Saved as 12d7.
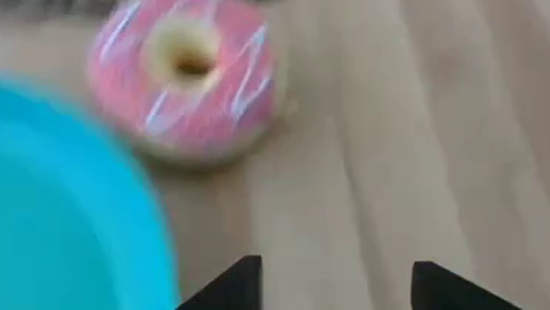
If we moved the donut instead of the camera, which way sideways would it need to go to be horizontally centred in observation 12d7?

Right

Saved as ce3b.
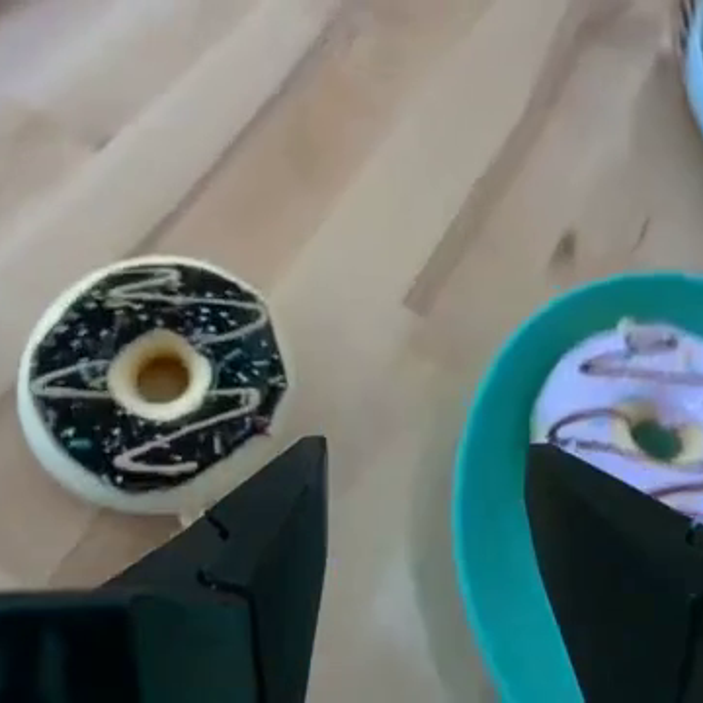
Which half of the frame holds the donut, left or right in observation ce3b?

Right

